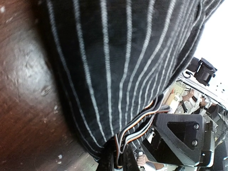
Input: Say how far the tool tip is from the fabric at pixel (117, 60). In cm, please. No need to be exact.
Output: 8 centimeters
